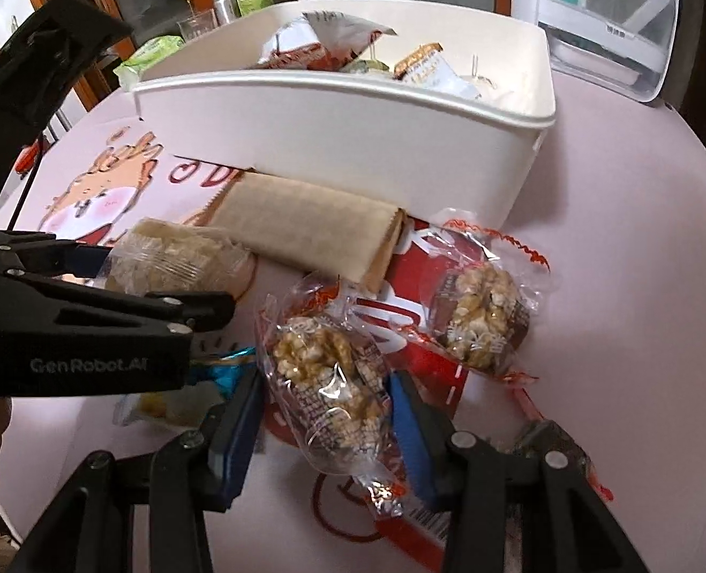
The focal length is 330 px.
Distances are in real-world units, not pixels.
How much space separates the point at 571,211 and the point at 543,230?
37 mm

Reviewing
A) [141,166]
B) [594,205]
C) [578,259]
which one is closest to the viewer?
[578,259]

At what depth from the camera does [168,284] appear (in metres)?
0.117

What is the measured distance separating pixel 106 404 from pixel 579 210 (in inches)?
12.70

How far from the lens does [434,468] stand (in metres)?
0.069

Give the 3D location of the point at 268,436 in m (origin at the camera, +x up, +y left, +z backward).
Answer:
(-0.066, 0.036, -0.129)

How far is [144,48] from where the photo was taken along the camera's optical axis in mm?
395

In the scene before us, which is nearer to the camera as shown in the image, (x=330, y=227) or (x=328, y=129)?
(x=328, y=129)

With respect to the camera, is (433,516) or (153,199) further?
(153,199)

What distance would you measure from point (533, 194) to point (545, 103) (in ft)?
0.304

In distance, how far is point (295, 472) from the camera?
0.121m

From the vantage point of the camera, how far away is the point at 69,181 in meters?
0.276

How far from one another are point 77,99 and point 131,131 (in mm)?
1121

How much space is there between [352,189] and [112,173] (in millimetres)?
268

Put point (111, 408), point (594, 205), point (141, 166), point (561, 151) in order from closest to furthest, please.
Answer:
1. point (111, 408)
2. point (594, 205)
3. point (561, 151)
4. point (141, 166)

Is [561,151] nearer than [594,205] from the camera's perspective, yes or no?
No

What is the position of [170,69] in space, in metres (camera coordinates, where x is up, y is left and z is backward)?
(0.202, 0.163, -0.217)

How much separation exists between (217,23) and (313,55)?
1.729ft

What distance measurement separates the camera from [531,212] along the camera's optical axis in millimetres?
184

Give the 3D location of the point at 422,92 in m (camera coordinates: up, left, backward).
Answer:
(0.076, -0.029, -0.110)

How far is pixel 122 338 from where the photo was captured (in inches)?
2.49

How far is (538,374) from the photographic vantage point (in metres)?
0.134

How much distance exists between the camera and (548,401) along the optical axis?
0.414 feet
